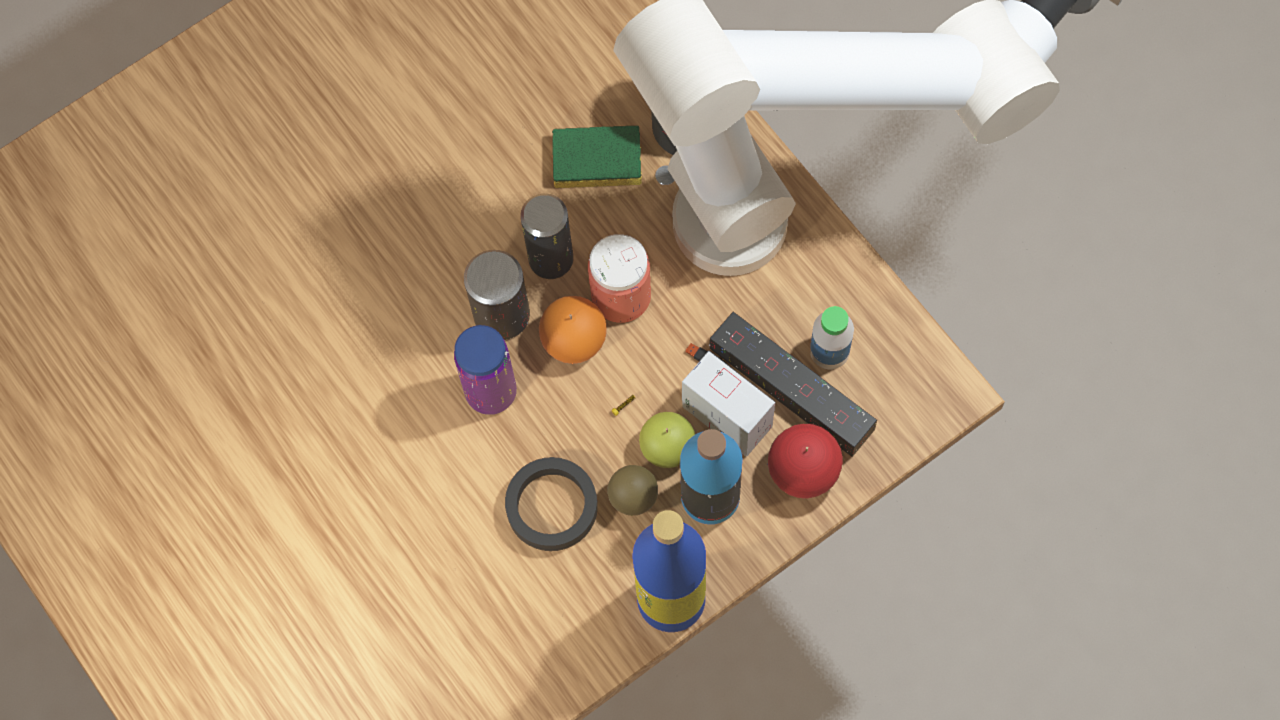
(1) What's the z-distance of the bottle at pixel column 710, row 476 from the camera?
A. 2.33m
B. 9.93m
C. 20.50m
D. 4.81m
Solution: A
(2) Could you estimate how far the point at column 810, row 160 is from the camera?
A. 7.26m
B. 14.57m
C. 1.80m
D. 3.62m
Solution: D
(3) Where along the depth axis is the coin at pixel column 664, row 176, counting from the camera?
A. 5.42m
B. 2.62m
C. 11.20m
D. 1.27m
Solution: B
(4) Depth reading at the point at column 491, row 288?
A. 2.45m
B. 10.71m
C. 1.17m
D. 5.12m
Solution: A
(5) Is the point at column 676, row 230 more distant from the camera than 5.5m?
A. No
B. Yes
Solution: A
(6) distance camera the ball at pixel column 632, row 490
A. 11.51m
B. 6.85m
C. 4.08m
D. 2.43m
Solution: D
